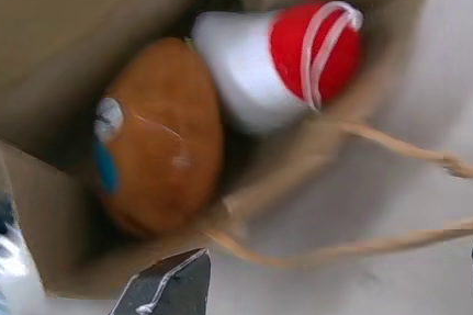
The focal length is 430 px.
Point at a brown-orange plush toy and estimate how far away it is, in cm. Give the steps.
Position in the image: (157, 146)
Edge pixels: (95, 147), (222, 127)
Size in pixels = sqrt((222 - 95)^2 + (147 - 127)^2) = 129 px
Actual size: about 5.7 cm
Distance from the camera = focal length * actual size / size in pixels = 430 * 5.7 / 129 = 19.0 cm
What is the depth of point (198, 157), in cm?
19.2
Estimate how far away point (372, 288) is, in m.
0.169
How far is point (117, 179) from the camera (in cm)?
18.9
